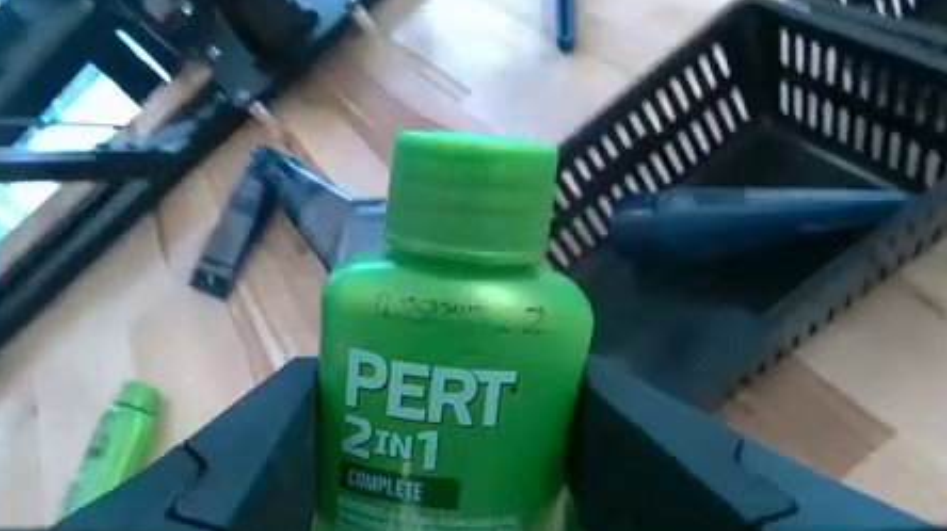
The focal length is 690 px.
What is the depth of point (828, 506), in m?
0.060
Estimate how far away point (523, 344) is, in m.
0.084
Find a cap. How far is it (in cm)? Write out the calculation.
Pixel: (470, 186)
Endpoints: (391, 188), (550, 206)
Apparent span = √((550 − 391)² + (206 − 188)²) = 160 px
Real span ≈ 2.1 cm
Depth = focal length × real span ÷ apparent span = 690 × 2.1 ÷ 160 = 9.1 cm
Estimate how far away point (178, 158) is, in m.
0.540
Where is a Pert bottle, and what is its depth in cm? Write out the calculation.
Pixel: (457, 325)
Endpoints: (321, 383), (572, 405)
Apparent span = √((572 − 321)² + (405 − 383)²) = 252 px
Real span ≈ 3.3 cm
Depth = focal length × real span ÷ apparent span = 690 × 3.3 ÷ 252 = 9.0 cm
